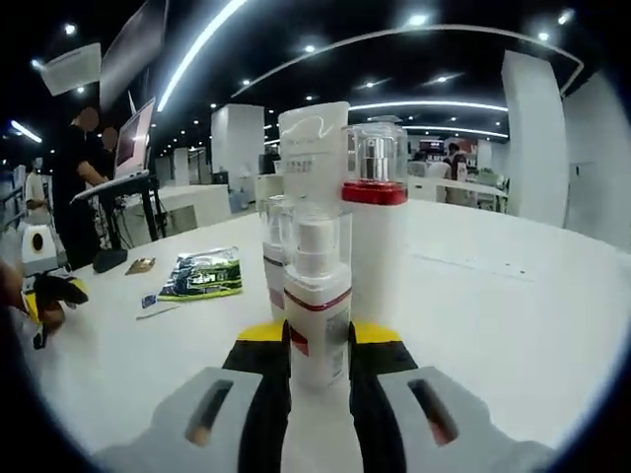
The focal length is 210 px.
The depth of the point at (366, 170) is five inches.
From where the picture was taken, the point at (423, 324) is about seven inches away.
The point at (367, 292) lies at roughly five inches from the camera.
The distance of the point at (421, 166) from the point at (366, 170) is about one hundred thirty-seven inches.
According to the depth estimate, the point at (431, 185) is seventy-six inches from the camera.
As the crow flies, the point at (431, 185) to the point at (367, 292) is eighty-six inches.
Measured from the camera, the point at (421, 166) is one hundred nineteen inches away.
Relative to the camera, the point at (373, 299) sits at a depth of five inches.
